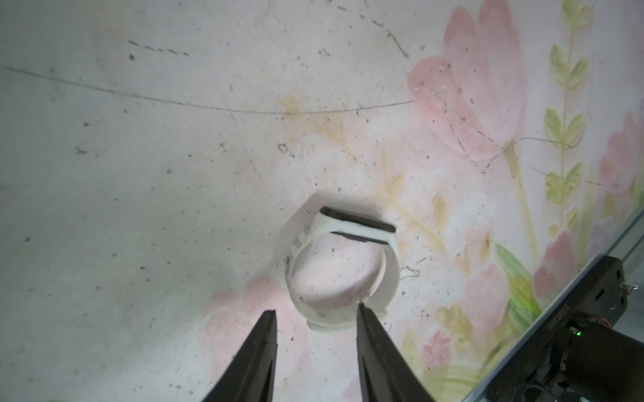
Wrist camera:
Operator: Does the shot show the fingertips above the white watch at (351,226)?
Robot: No.
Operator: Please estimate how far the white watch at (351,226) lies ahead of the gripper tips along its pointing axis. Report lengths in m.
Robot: The white watch at (351,226) is 0.032 m ahead.
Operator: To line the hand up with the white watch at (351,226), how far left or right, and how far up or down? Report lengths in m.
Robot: The move is 0.017 m right and 0.024 m up.
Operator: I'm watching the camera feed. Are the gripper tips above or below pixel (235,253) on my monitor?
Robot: The gripper tips appear below pixel (235,253) in the picture.
